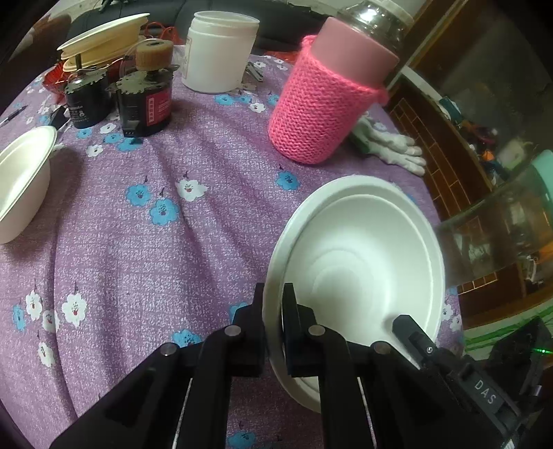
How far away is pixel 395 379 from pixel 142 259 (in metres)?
0.150

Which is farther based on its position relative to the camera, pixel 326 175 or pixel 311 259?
pixel 326 175

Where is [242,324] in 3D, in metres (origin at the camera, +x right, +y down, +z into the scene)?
(-0.013, 0.039, 0.085)

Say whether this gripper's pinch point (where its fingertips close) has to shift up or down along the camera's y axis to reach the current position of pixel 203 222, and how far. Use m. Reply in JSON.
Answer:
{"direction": "up", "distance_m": 0.043}

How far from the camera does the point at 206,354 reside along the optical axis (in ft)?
0.208

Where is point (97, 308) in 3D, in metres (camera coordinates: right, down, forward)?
(-0.114, 0.049, 0.096)

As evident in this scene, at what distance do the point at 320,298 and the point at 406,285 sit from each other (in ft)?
0.246

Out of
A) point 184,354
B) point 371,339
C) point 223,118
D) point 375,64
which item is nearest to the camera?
point 184,354

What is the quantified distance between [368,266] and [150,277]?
15.8 centimetres

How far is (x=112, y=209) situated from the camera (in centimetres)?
12.5

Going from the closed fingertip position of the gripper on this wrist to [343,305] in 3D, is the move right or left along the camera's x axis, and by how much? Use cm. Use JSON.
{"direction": "right", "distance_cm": 5.2}

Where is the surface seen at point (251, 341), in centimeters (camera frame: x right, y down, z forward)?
(-0.9, 4.2, 7.6)

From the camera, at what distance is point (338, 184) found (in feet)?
0.414

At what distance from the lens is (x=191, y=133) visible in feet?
0.589

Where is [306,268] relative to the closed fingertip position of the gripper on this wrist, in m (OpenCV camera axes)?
(0.022, -0.011, 0.011)

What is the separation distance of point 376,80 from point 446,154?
804 mm

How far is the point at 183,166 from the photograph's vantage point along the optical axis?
0.161 meters

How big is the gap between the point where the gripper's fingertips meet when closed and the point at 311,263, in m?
0.033

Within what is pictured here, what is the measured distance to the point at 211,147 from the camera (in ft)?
0.588

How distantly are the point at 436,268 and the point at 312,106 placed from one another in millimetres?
164

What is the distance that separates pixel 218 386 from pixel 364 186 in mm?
136

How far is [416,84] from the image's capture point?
27.25 inches

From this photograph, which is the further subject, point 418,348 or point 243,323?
point 418,348

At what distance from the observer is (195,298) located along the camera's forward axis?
0.407 ft

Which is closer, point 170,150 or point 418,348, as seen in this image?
point 418,348

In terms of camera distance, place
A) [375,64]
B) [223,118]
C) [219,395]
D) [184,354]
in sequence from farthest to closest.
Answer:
[223,118], [375,64], [184,354], [219,395]

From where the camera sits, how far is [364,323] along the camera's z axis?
0.146 meters
